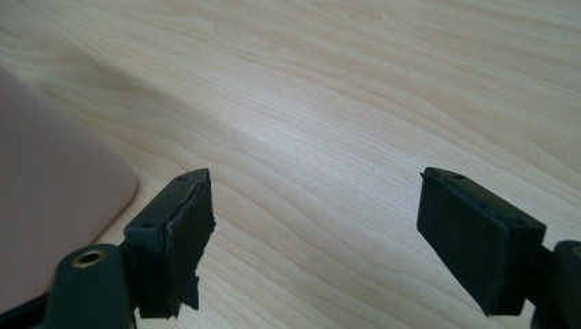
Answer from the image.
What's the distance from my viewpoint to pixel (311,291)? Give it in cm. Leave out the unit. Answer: 15.7
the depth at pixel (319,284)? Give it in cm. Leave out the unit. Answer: 15.8
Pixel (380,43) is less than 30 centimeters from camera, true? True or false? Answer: True.
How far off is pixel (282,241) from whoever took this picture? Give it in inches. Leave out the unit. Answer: 6.8
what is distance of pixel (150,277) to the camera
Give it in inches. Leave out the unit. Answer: 2.6
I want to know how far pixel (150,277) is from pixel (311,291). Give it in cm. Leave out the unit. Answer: 10.9
